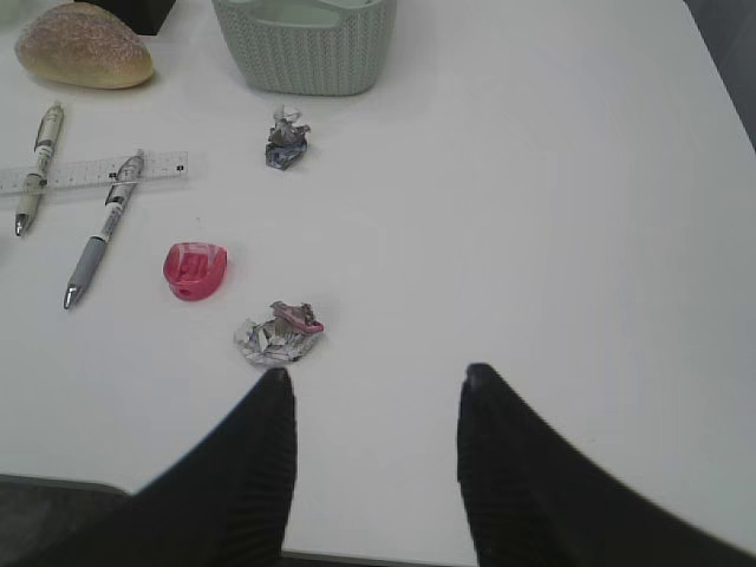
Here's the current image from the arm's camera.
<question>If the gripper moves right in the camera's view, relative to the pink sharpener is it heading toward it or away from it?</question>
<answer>away from it</answer>
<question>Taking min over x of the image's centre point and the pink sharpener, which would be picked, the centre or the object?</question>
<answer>the object</answer>
